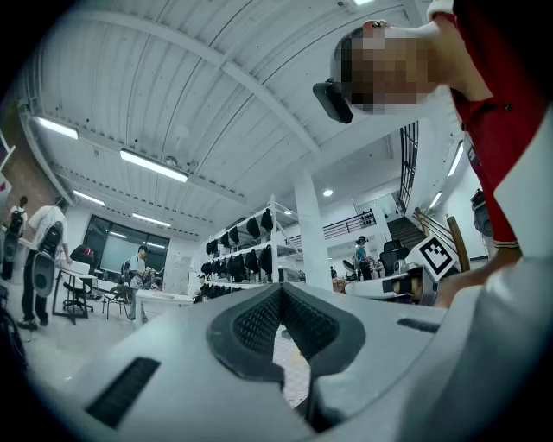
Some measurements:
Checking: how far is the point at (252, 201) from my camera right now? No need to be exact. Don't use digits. three hundred twenty-eight centimetres
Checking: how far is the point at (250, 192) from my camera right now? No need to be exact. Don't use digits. two hundred ninety-seven centimetres
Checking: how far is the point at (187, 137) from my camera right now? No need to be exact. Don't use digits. one hundred fifty-eight centimetres
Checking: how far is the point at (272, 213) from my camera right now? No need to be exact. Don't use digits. one hundred forty-six centimetres
